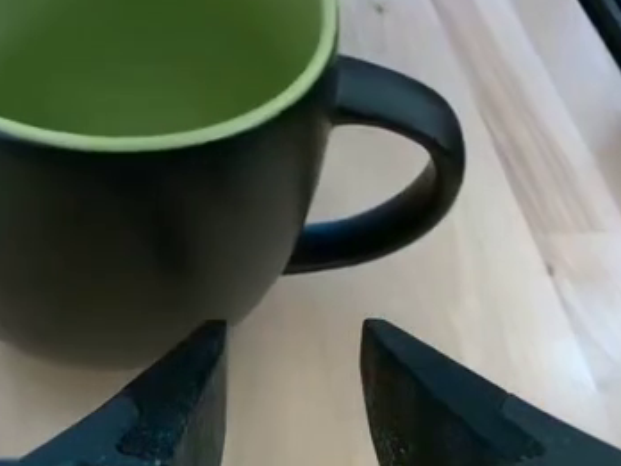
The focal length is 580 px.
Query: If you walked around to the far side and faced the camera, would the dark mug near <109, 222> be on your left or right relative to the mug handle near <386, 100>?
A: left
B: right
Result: B: right
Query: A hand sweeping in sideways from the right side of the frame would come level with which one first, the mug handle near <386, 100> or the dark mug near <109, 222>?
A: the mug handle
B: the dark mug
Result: A: the mug handle
